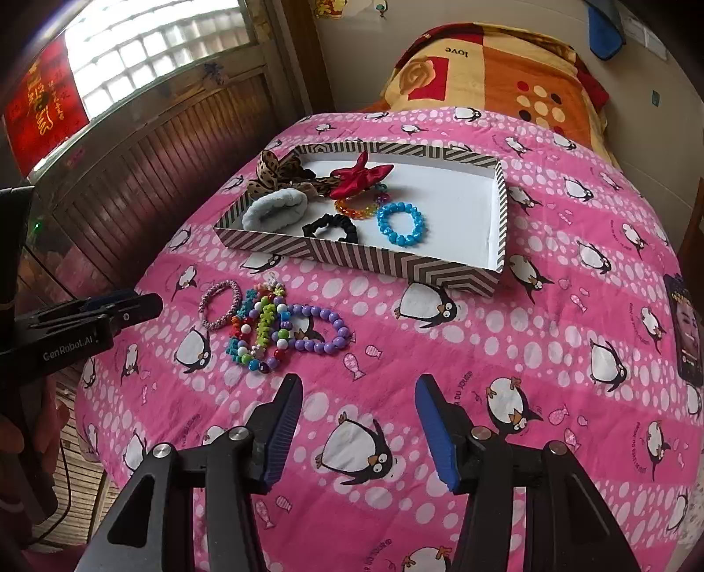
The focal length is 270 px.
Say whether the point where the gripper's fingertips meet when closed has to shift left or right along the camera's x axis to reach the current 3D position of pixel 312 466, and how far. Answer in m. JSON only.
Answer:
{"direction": "left", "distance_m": 0.032}

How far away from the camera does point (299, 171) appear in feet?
1.141

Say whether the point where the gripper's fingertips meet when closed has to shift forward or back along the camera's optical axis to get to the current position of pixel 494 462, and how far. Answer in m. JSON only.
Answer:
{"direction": "back", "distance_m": 0.068}

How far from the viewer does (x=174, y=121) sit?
36.9 cm

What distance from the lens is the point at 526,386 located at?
0.177 metres

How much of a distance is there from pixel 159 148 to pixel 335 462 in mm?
622

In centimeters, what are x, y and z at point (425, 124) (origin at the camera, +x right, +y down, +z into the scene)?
(13.3, -35.3, 40.8)

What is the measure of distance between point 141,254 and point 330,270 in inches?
18.04

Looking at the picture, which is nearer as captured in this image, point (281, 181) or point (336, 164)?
point (281, 181)

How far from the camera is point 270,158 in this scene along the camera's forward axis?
1.022ft

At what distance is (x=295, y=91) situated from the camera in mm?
614

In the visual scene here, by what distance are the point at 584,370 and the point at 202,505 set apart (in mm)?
346

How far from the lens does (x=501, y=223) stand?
0.774 feet

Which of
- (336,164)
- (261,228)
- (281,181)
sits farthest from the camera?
(336,164)

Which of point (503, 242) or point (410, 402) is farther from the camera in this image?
point (503, 242)

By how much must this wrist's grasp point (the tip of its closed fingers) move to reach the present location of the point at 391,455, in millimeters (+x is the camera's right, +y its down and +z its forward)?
(25, 64, 42)

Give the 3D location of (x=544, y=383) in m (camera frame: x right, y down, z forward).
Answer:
(0.153, 0.058, 0.174)

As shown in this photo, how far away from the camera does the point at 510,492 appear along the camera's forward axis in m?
0.049

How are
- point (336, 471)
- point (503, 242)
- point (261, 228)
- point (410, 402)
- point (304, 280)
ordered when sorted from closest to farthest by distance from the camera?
point (336, 471) < point (410, 402) < point (503, 242) < point (304, 280) < point (261, 228)

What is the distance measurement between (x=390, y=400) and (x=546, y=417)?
0.419ft

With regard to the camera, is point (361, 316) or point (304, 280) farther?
point (304, 280)

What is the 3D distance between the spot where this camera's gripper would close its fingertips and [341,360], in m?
0.089

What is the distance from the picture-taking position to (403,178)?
0.343m

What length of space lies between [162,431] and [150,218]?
0.452m

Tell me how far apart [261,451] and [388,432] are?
0.130m

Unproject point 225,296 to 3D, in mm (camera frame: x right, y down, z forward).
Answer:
(-145, -18, 280)

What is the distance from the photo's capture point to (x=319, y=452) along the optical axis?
0.587ft
